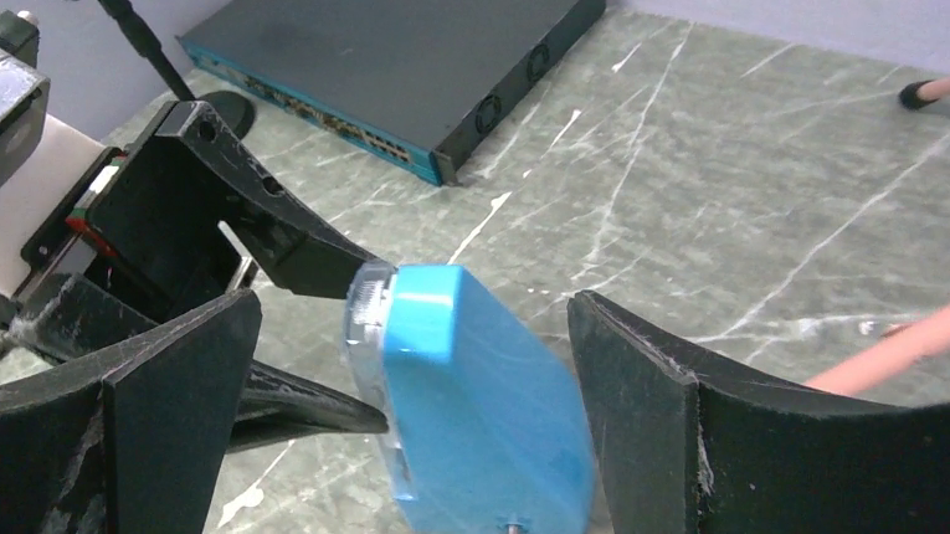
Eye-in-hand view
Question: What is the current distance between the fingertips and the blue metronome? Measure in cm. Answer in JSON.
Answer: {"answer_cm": 8.9}

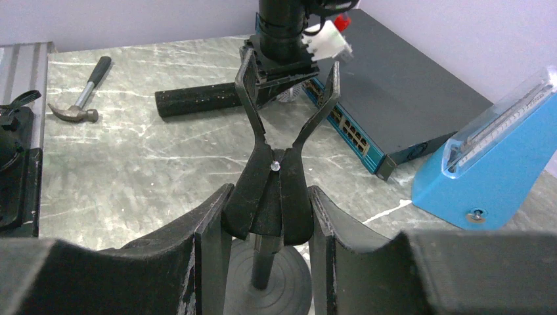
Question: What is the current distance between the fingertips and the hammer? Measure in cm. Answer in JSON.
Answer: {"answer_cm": 39.2}

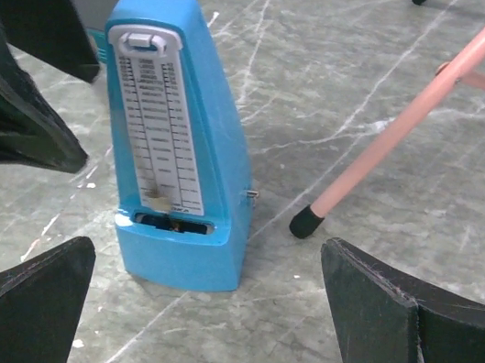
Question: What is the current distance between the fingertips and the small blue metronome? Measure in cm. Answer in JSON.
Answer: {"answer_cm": 11.5}

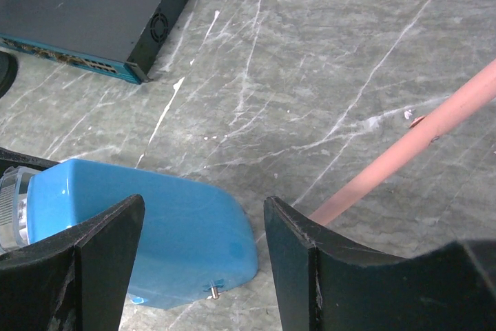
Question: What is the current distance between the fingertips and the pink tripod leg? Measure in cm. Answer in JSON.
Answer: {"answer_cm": 14.1}

